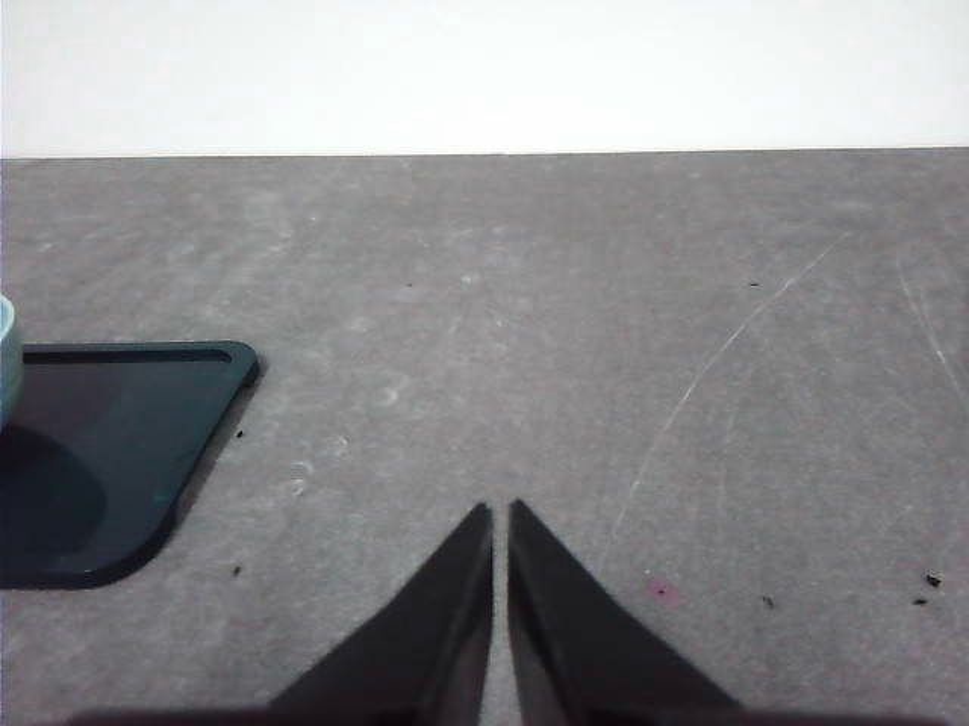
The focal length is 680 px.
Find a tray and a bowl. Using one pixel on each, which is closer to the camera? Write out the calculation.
Tray: pixel (109, 431), depth ~ 32.7 cm
Bowl: pixel (11, 347), depth ~ 29.6 cm
Depths: 29.6 < 32.7
Answer: bowl
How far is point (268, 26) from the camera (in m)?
0.633
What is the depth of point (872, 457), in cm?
30.0
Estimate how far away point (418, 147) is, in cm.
68.4
